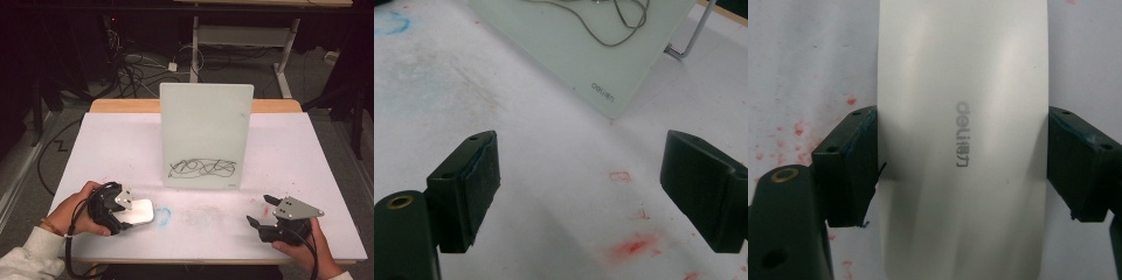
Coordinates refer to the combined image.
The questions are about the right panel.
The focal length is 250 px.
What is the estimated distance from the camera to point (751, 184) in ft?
0.468

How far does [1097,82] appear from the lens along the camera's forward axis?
12.3 cm

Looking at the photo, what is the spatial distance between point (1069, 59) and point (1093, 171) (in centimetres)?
7.7

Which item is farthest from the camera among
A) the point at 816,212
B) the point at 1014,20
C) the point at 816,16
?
the point at 816,16

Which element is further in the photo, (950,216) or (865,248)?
(865,248)

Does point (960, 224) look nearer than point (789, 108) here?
Yes

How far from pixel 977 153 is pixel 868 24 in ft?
0.288

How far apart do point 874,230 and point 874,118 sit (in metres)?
0.067

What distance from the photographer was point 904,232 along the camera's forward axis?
0.325 feet

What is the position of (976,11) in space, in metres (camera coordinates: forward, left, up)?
(0.092, -0.015, 0.048)

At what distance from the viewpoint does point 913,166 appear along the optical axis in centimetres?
9.7

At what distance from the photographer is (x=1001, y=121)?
0.301ft

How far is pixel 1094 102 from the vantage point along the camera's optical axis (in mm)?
124

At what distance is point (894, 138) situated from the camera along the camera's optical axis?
9.8 centimetres

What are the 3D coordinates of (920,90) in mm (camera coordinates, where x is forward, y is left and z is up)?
(96, 5, 19)

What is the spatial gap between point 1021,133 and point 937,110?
0.032 m

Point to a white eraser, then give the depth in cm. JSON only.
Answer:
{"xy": [960, 140], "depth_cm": 9.3}

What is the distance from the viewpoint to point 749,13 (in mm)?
139
